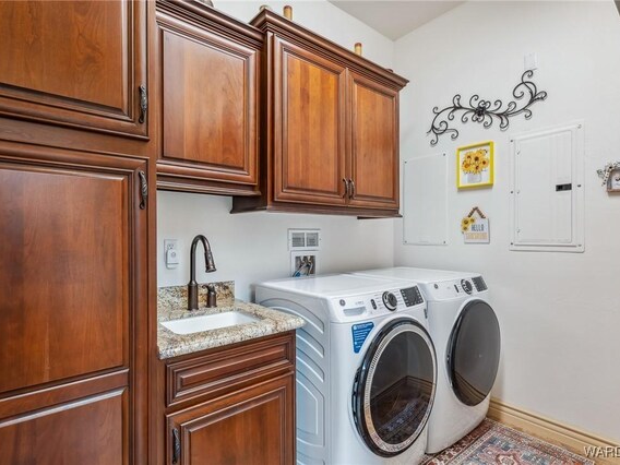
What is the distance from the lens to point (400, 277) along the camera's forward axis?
2113 mm

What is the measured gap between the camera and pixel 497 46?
2377 mm

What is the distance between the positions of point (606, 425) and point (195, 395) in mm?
2261

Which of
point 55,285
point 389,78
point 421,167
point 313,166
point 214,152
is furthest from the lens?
point 421,167

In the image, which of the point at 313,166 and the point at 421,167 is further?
the point at 421,167

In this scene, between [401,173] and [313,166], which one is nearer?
[313,166]

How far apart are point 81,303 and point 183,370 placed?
1.41 ft

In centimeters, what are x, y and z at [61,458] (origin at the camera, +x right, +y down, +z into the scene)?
(-67, 61, 86)

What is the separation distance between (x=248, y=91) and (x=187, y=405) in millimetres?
1382

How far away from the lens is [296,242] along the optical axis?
2.24 m

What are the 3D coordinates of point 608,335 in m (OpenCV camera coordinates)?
(1.67, 0.58, 1.92)

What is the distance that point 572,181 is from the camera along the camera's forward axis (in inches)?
80.1

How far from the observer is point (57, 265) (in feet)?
2.82

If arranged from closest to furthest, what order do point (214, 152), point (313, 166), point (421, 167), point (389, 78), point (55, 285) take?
point (55, 285) < point (214, 152) < point (313, 166) < point (389, 78) < point (421, 167)

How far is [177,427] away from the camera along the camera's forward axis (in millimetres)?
1112

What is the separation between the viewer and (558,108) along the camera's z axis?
6.89 feet

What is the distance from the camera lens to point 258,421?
1331mm

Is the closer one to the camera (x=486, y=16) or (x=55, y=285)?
(x=55, y=285)

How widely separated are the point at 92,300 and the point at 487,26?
9.69ft

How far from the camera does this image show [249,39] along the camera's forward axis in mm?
1590

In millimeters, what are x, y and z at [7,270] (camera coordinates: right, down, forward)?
(-760, 94, 791)

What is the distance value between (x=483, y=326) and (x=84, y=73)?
2.35 metres

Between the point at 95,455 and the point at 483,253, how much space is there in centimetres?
244
